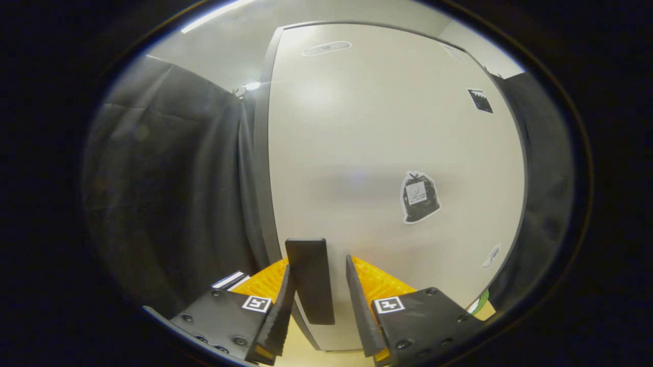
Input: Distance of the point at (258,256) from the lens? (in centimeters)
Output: 80.1 cm
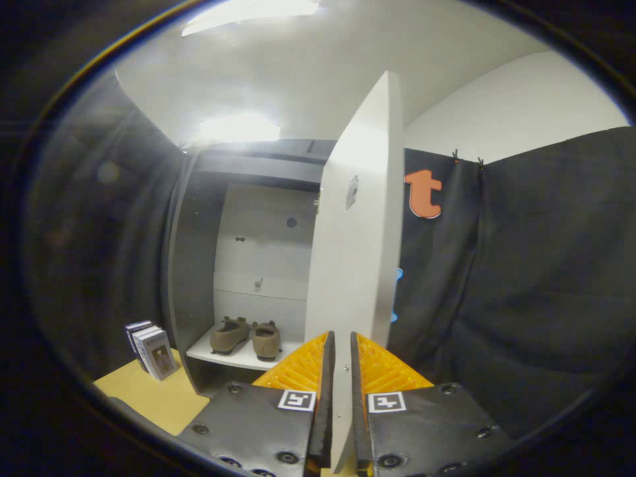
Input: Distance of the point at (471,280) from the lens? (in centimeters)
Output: 79.4 cm
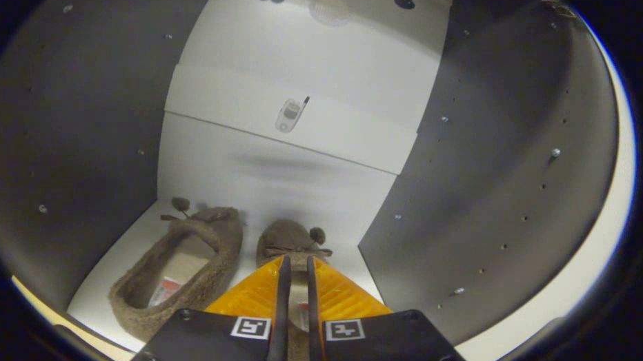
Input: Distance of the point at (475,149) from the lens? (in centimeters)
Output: 19.1 cm
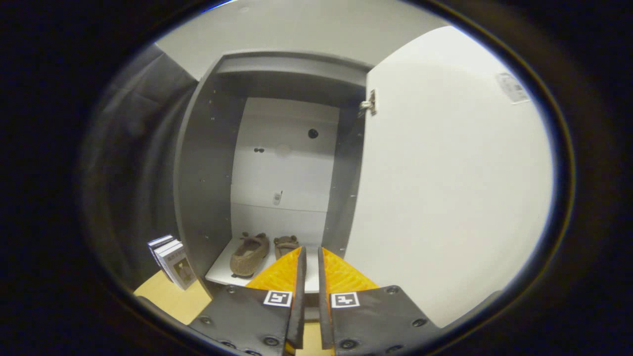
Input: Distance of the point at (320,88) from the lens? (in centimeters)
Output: 35.3 cm
